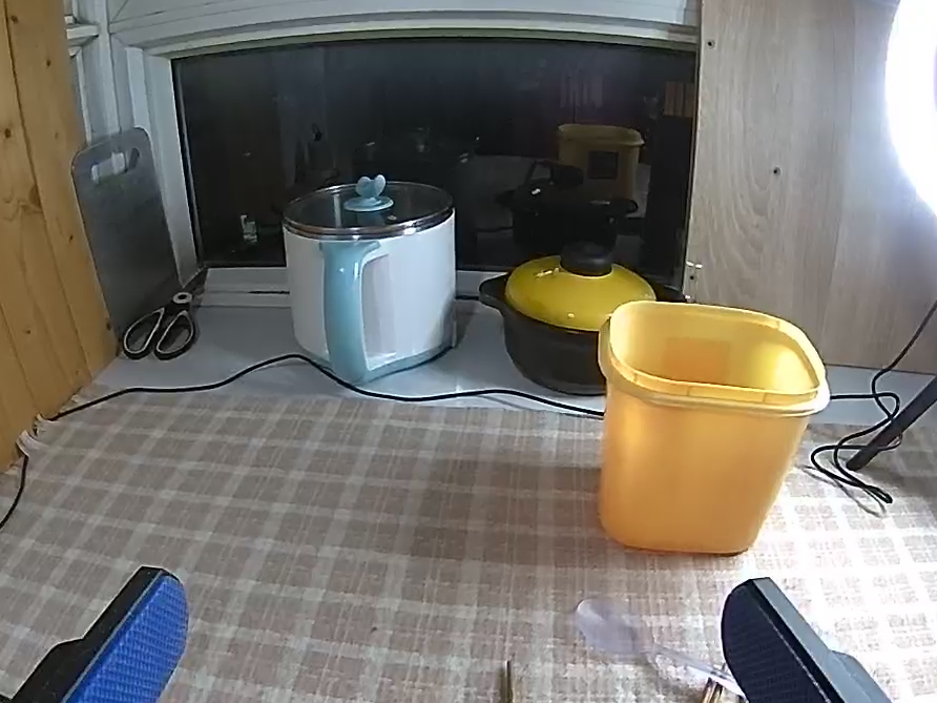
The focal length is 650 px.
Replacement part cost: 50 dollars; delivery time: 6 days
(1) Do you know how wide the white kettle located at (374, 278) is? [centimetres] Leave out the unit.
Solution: 16.0
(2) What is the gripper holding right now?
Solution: Nothing, it's open and empty
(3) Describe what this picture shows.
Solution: Two open gripper jaws face a checked tablecloth with a yellow-orange plastic container and a clear plastic spoon on it, with a white and light blue electric pot, a dark pot with a yellow lid, scissors and a grey cutting board by a dark window behind.
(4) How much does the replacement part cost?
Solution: 50 dollars
